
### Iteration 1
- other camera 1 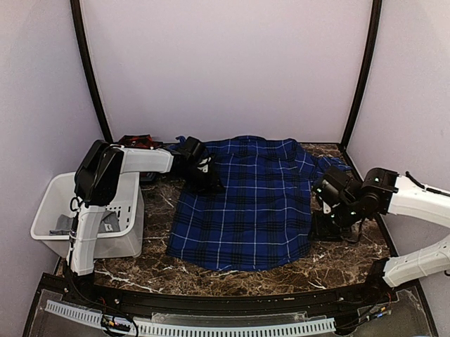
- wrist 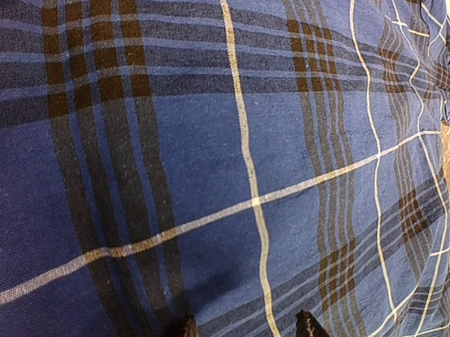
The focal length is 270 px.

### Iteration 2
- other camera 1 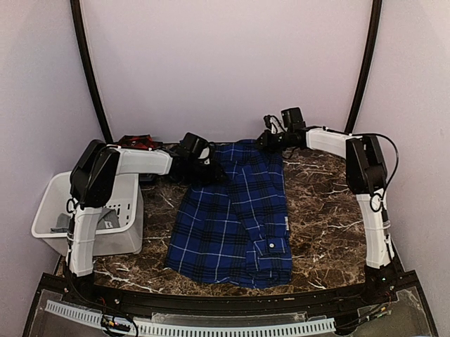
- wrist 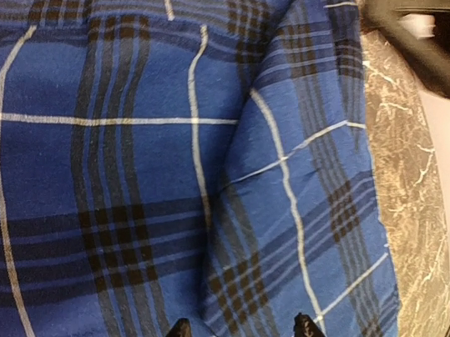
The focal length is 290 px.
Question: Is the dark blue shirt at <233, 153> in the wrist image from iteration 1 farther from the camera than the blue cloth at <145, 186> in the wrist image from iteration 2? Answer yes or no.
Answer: no

